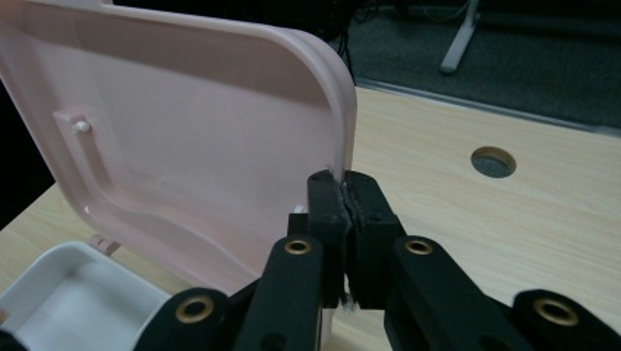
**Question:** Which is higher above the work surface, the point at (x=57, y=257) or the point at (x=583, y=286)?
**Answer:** The point at (x=57, y=257).

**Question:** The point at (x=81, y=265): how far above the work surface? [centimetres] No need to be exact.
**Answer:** Around 11 cm.

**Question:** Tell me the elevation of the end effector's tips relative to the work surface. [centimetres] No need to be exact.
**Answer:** Around 23 cm.

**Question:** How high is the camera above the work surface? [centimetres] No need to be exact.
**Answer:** Around 32 cm.

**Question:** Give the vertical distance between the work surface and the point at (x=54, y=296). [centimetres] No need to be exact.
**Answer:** Around 11 cm.

